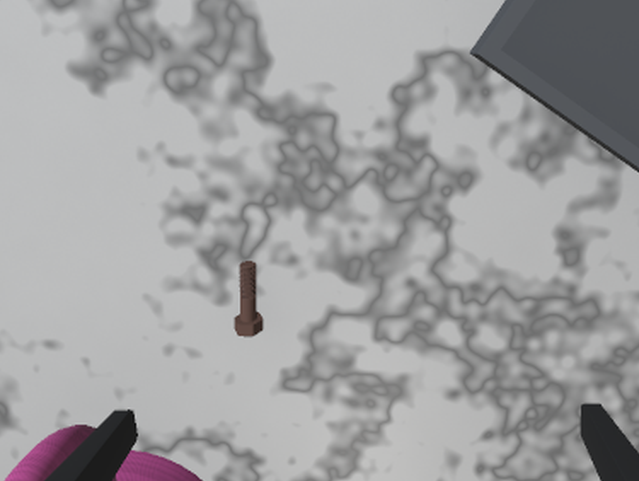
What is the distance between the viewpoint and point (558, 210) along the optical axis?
14.9 cm

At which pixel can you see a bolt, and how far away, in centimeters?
[247, 302], 16.6 centimeters

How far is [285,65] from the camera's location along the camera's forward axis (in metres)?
0.145

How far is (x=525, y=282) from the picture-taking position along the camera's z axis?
0.159m

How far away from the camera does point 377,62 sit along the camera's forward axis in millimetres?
141

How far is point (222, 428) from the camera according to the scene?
191 millimetres

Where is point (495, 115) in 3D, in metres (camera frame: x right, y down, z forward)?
(0.049, -0.035, 0.142)

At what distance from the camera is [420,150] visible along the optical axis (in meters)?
0.149

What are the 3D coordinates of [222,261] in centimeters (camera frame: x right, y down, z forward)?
(-2.8, 0.6, 16.9)

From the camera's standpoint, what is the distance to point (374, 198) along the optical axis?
0.156 metres

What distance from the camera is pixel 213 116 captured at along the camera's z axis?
6.03 inches
